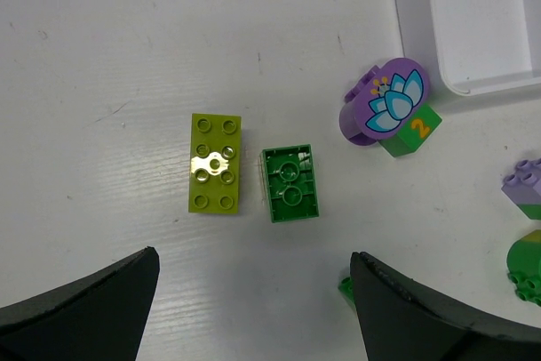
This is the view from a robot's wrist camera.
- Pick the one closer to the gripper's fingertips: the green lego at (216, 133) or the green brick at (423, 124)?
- the green lego
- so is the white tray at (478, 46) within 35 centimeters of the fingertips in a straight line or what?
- yes
